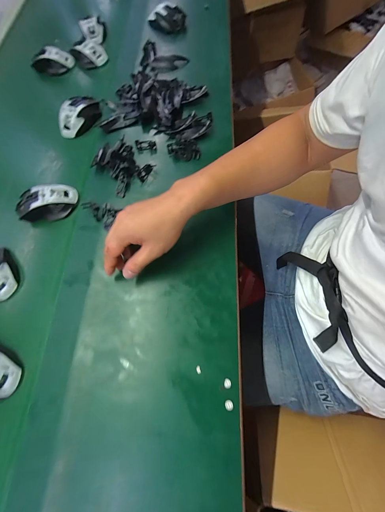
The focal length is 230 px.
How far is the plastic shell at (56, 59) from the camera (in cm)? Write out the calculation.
Endpoints: (31, 61), (75, 61)
Real size ≈ 11.5 cm
Size in the image = 75 - 31 = 44 px
Distance from the camera = focal length · real size / size in the image = 230 · 11.5 / 44 = 60.1 cm
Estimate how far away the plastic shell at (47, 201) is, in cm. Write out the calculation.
Endpoints: (16, 204), (78, 201)
Real size ≈ 12.0 cm
Size in the image = √((78 - 16)² + (204 - 201)²) = 62 px
Distance from the camera = focal length · real size / size in the image = 230 · 12.0 / 62 = 44.5 cm
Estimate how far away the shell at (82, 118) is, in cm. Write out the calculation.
Endpoints: (58, 116), (101, 116)
Real size ≈ 9.9 cm
Size in the image = 101 - 58 = 43 px
Distance from the camera = focal length · real size / size in the image = 230 · 9.9 / 43 = 53.0 cm
